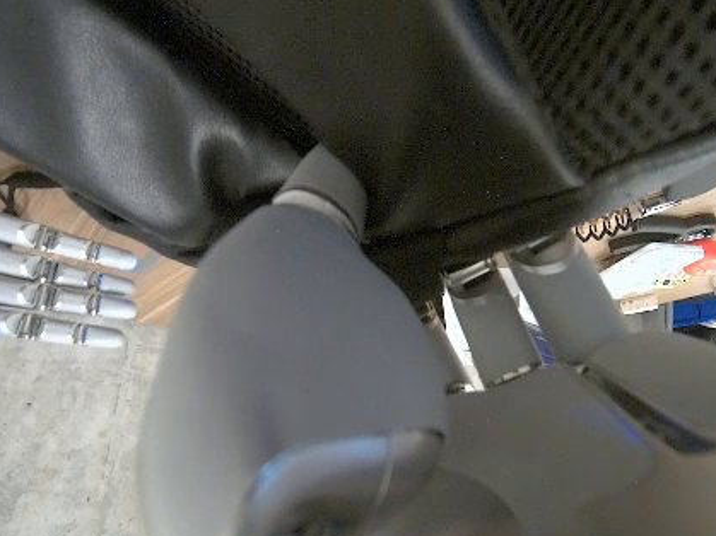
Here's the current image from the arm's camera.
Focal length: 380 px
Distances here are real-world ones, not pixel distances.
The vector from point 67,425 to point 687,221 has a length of 1.06 m.
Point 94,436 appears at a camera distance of 0.67 m.
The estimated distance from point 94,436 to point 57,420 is 0.06 m.
